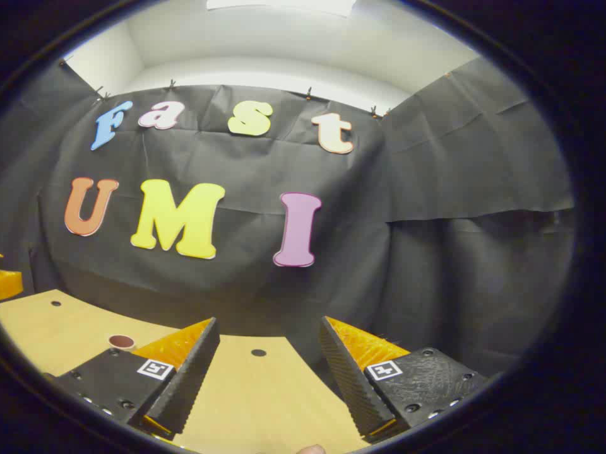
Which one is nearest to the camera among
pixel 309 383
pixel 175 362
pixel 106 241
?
pixel 175 362

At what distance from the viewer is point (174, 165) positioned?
2.258ft

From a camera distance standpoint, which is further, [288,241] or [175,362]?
[288,241]

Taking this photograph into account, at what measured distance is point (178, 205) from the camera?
2.210 feet

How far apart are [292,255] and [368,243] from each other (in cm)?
31.8

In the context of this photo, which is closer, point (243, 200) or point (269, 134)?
point (243, 200)

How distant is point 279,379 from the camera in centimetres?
42.4

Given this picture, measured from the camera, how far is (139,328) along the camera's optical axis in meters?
0.481

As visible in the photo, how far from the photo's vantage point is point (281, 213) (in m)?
0.752

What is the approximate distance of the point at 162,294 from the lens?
1.974 ft

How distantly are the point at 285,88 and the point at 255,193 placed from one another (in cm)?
77.8

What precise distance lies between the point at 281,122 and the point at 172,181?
23.51 inches

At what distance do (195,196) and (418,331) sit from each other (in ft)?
3.302

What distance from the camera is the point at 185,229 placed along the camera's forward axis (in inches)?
26.32

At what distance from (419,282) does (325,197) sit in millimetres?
512

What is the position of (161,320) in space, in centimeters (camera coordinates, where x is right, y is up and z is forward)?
(-55.5, -43.2, 59.1)

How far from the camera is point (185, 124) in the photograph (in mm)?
732

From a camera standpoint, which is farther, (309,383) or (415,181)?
(415,181)

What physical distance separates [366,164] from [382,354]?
2.952 feet

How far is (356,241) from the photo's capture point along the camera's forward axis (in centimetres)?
80.9

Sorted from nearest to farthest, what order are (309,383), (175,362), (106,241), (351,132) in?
1. (175,362)
2. (309,383)
3. (106,241)
4. (351,132)

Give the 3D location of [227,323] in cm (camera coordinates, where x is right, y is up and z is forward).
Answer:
(-29.0, -44.0, 68.8)

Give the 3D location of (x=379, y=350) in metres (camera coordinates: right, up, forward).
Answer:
(0.049, -0.080, 0.092)
